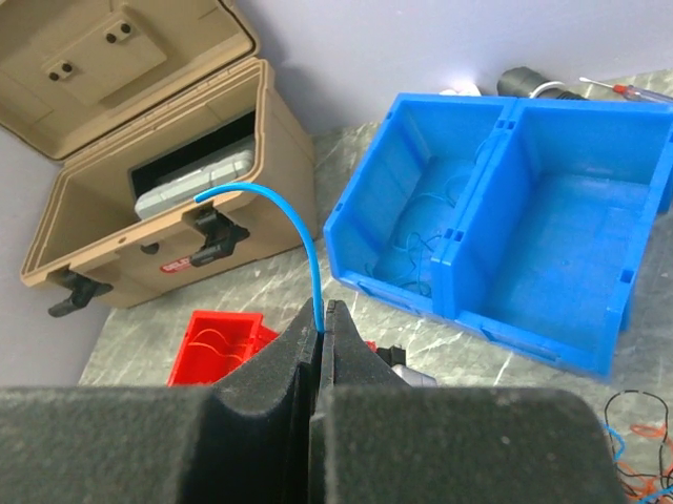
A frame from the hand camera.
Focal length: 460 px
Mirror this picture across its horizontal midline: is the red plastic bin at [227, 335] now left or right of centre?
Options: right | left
left
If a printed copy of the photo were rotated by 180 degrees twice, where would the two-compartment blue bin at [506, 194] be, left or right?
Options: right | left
right
